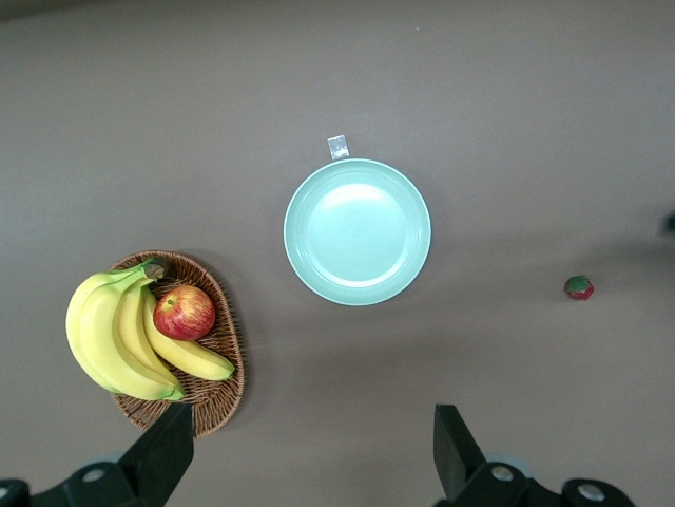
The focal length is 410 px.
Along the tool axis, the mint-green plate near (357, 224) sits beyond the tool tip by 412 mm.
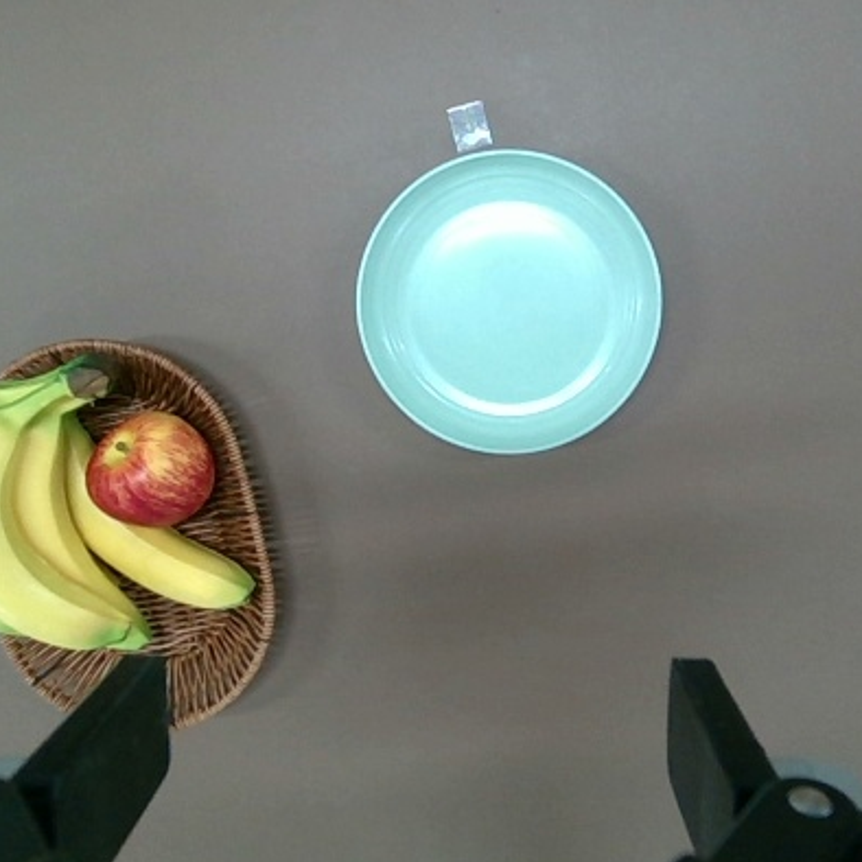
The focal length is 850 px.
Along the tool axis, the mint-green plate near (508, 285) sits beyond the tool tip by 412 mm.
